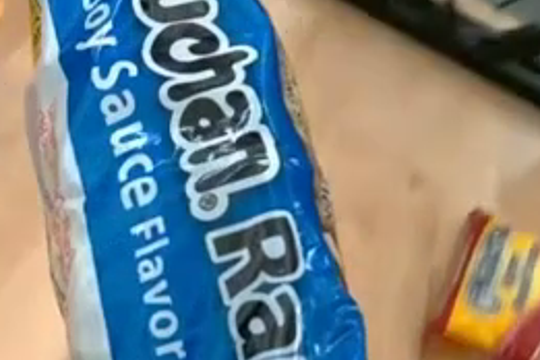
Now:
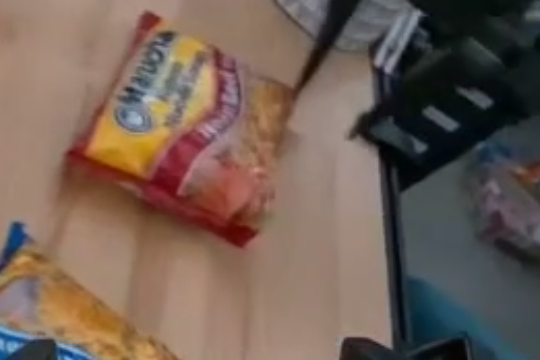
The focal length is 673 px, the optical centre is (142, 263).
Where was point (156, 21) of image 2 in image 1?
[489, 218]
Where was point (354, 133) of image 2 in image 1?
out of view
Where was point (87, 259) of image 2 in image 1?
out of view
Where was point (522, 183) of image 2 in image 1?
out of view
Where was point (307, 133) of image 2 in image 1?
out of view
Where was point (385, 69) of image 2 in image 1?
out of view
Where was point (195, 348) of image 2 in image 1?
out of view
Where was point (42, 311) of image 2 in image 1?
out of view
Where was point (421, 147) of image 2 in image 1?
out of view
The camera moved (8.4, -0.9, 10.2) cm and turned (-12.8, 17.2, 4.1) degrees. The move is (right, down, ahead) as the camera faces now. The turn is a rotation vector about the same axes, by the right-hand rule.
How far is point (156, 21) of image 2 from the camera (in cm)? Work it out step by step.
Match in image 1: (489, 218)
Lens distortion: small
Corrected for the turn = (489, 218) rotated by (12.8, -17.2, -4.1) degrees = (261, 57)
Disparity in x = 261 - 156 = 105 px
Pixels from centre = 261 - 142 = 119 px
Depth = (focal length * move right - pixels from centre * move ahead) / disparity = (673 * 8.4 - 119 * 10.2) / 105 = (5653.2 - 1213.8) / 105 = 4439.4 / 105 = 42.3 cm
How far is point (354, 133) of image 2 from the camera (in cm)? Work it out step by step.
Match in image 1: out of view, so can't triangulate
Estimated depth ≈ 50.7 cm
